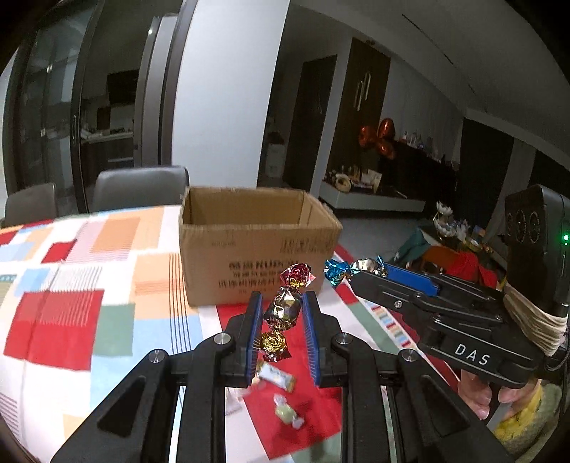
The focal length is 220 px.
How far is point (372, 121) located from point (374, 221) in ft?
4.45

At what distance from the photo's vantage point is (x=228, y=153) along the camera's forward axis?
51.89 inches

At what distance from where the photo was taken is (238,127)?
1249mm

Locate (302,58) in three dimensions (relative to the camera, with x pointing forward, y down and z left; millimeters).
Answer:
(2670, -3036, -334)

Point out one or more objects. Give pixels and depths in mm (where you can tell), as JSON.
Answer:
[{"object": "table", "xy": [71, 277]}, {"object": "red-gold candy", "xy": [283, 309], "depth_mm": 114}, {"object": "open box", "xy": [257, 256], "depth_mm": 303}]

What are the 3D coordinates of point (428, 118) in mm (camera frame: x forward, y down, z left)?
(2612, -2050, -2418)

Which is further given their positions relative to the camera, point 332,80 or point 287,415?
point 332,80

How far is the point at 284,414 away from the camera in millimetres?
202

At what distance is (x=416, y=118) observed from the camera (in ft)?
8.37

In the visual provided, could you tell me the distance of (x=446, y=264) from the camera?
538 millimetres

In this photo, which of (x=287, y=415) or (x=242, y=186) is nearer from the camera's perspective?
(x=287, y=415)

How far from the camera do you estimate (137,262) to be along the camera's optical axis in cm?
38.6

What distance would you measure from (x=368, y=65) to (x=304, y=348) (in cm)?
299.0

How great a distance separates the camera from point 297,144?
3.17 metres

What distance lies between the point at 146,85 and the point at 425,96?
12.261ft

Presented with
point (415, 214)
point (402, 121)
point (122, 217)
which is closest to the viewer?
point (122, 217)

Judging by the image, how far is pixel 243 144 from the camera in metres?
1.32

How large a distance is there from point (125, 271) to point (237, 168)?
46.68 inches
